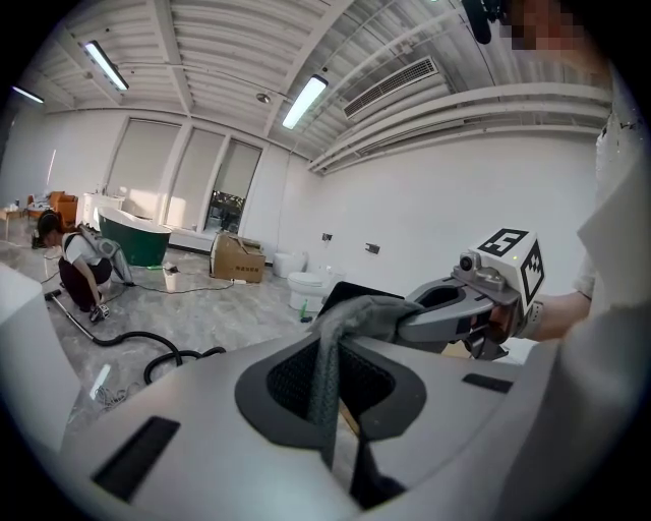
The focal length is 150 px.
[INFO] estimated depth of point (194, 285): 1.63 m
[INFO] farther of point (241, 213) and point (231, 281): point (241, 213)
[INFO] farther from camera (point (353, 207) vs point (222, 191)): point (222, 191)
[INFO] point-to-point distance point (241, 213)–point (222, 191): 0.65 m
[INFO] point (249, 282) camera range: 2.33 m
